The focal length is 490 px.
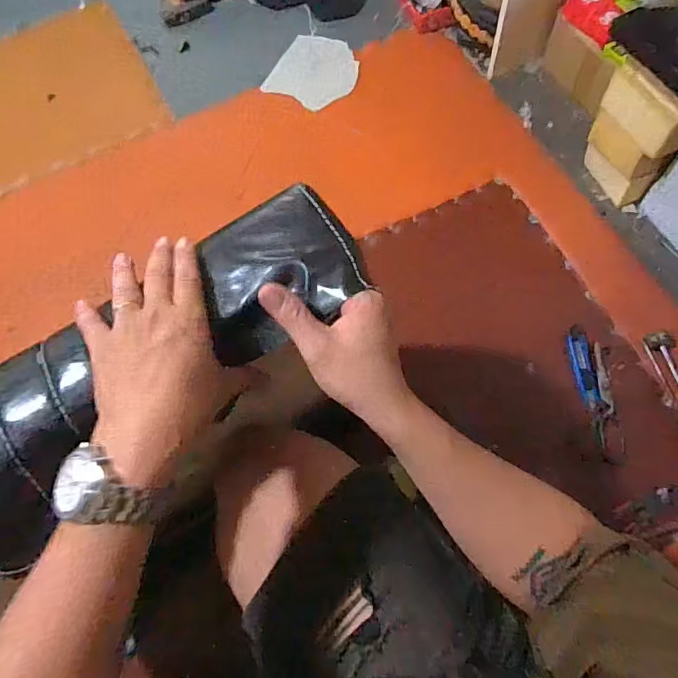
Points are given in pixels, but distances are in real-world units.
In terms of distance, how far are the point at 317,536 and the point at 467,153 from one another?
33.66 inches

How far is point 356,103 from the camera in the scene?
3.571 feet

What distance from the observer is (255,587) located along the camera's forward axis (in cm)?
51.0

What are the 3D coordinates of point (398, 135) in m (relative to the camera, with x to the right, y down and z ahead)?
(0.139, -0.472, 1.072)

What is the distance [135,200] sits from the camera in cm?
107.5

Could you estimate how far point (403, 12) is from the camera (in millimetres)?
1097

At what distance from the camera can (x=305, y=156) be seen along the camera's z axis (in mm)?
1078

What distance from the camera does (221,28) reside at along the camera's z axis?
1.178 meters

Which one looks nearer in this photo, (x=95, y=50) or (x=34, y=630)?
(x=34, y=630)

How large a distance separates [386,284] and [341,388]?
0.651 metres

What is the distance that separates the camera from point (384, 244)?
98.7 cm

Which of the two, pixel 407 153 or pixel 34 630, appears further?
pixel 407 153

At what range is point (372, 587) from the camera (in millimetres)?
480

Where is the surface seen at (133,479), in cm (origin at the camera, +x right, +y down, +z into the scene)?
(-12.6, 8.4, 32.9)

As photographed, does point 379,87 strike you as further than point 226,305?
Yes

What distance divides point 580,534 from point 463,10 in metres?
1.101

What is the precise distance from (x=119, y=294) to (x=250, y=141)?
0.781 metres

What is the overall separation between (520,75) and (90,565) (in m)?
1.125

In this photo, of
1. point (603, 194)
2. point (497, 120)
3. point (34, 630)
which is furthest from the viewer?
point (497, 120)

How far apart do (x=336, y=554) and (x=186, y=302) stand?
0.279m

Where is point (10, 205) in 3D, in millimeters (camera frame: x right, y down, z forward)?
(-691, -290, 1063)

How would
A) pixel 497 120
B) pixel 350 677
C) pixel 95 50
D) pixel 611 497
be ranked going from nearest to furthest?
1. pixel 350 677
2. pixel 611 497
3. pixel 497 120
4. pixel 95 50

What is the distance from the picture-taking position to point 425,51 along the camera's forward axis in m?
1.101
